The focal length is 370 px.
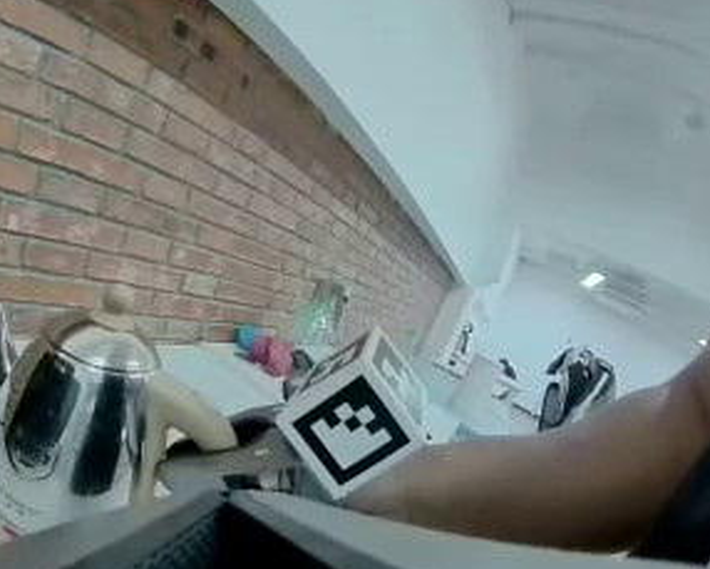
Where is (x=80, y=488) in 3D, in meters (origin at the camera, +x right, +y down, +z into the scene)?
(-0.188, 0.152, 0.199)

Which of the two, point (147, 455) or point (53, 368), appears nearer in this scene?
point (53, 368)

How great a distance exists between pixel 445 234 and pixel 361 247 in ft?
2.19

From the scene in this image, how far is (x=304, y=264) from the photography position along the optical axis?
47.59 inches

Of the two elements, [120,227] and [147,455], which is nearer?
[147,455]

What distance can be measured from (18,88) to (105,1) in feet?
0.67

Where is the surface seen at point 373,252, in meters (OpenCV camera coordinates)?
(0.082, -0.139, 1.668)

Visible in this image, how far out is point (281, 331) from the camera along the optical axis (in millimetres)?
1242

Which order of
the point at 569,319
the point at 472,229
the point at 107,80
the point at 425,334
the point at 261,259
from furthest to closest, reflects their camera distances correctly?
the point at 569,319 → the point at 425,334 → the point at 472,229 → the point at 261,259 → the point at 107,80

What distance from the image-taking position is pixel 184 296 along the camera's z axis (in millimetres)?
798

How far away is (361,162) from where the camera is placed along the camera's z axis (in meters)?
1.30

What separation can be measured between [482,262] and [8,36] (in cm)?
346.6

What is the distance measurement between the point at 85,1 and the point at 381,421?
680mm

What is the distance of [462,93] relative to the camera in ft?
5.22

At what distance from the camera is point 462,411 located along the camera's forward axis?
5.147 feet

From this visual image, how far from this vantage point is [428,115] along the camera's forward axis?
132.8cm

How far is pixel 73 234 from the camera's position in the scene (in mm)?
509

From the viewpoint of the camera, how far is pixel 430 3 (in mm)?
1099

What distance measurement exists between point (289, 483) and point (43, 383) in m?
0.19

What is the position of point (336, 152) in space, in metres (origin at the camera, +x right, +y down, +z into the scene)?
(-0.044, -0.405, 1.149)

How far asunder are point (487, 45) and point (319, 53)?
143.2cm

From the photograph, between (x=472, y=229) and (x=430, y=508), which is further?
(x=472, y=229)

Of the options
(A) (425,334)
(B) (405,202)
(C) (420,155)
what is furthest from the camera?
(A) (425,334)
